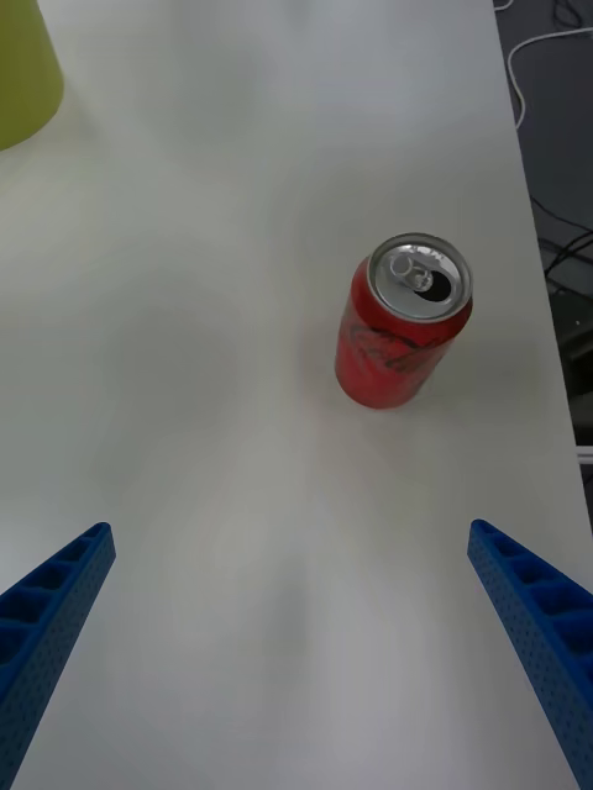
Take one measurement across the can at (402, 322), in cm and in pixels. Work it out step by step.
Physical size ≈ 6.2 cm
Endpoints: (351, 287), (445, 351)
Apparent size = √((445 − 351)² + (351 − 287)²) = 114 px
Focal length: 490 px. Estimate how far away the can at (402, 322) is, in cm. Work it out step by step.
Distance = focal length × physical size / apparent size = 490 × 6.2 / 114 = 26.6 cm
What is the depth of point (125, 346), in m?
0.37
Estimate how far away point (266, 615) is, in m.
0.30
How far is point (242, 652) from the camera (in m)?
0.29
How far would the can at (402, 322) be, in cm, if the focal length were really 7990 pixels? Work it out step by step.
Distance = focal length × physical size / apparent size = 7990 × 6.2 / 114 = 434.5 cm
